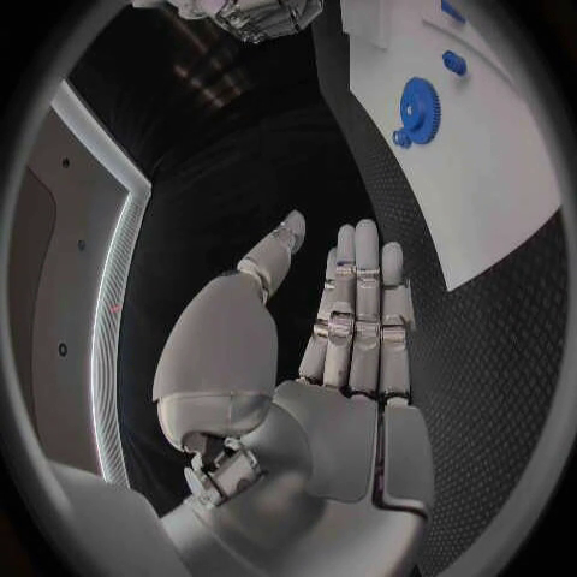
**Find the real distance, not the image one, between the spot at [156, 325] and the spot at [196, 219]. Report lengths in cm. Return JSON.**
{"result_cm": 64.7}

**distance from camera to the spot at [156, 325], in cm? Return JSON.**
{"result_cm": 90.6}

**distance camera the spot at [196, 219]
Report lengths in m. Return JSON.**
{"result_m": 0.950}

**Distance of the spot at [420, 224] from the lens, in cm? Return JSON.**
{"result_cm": 16.2}

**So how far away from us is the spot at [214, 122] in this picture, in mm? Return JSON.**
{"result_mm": 940}

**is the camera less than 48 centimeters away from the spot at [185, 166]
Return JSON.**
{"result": false}

